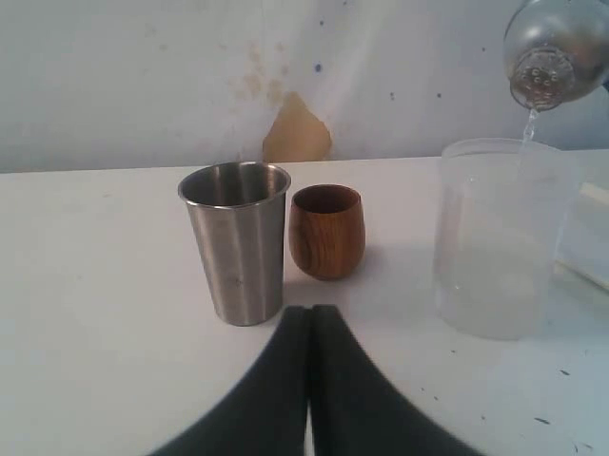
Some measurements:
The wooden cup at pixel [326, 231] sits 429mm from the camera.
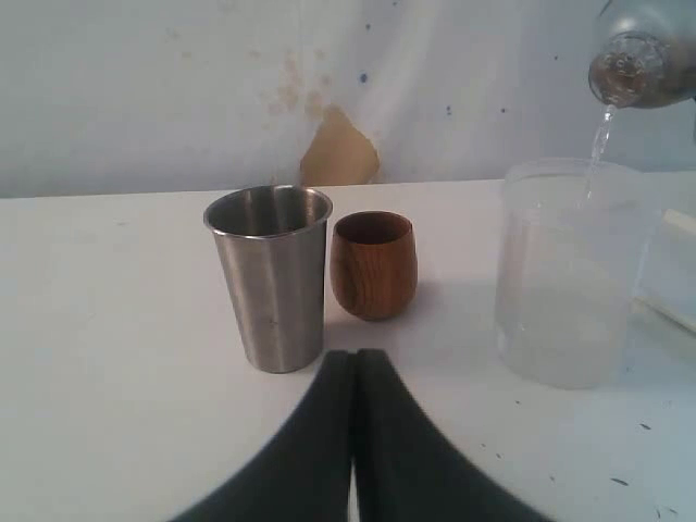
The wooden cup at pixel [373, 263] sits 429mm from the camera.
